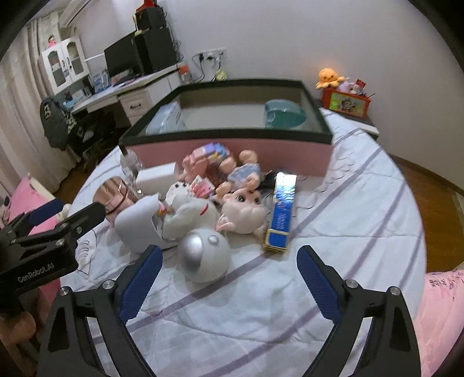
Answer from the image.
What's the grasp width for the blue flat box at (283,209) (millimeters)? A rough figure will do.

19

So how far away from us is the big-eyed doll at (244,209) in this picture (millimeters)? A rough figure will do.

148

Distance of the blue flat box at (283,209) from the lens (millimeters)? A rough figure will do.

158

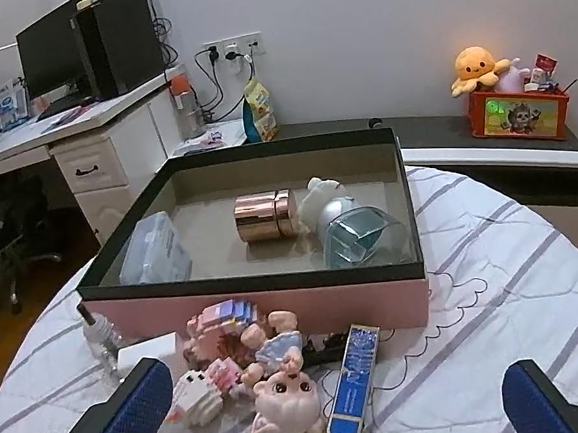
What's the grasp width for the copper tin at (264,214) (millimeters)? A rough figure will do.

56

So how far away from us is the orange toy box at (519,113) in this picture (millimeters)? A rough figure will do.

1107

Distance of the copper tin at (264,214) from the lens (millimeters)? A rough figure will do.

352

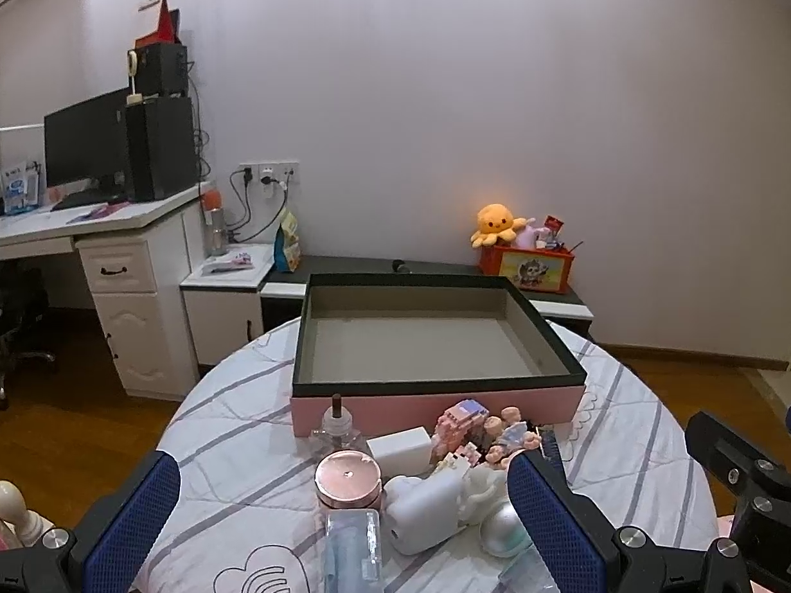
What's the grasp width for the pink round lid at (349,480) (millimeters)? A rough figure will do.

45

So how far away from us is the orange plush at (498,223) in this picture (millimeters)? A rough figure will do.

1271

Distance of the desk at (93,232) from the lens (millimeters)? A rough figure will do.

1064

